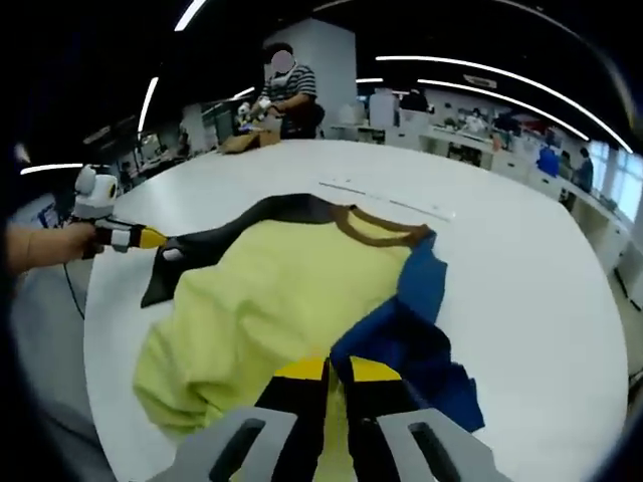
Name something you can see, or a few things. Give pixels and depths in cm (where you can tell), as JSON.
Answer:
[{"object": "white bench", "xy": [522, 271]}, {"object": "garment", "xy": [291, 301], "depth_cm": 17.4}, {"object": "blue sleeve", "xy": [412, 341], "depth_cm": 13.0}]

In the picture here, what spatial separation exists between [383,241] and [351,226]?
56mm

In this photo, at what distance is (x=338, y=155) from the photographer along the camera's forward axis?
2.261 feet

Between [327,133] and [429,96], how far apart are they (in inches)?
132.75

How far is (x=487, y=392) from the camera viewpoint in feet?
0.354

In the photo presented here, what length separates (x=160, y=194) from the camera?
596 mm

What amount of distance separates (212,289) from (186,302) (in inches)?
0.84

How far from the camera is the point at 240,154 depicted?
961mm

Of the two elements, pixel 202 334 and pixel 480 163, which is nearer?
pixel 202 334

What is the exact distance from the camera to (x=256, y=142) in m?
1.030

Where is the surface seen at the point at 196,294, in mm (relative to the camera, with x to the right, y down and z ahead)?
(-92, 25, 122)

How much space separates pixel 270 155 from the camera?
2.597ft

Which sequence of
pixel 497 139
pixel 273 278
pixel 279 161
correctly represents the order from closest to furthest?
pixel 273 278 < pixel 279 161 < pixel 497 139

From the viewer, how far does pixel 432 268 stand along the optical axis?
18.6cm

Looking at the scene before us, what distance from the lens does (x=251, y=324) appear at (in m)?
0.129

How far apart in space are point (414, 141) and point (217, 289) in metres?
2.321

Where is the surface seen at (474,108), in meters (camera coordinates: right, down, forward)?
(3.233, -3.376, 3.128)

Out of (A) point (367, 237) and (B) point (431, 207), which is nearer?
(A) point (367, 237)
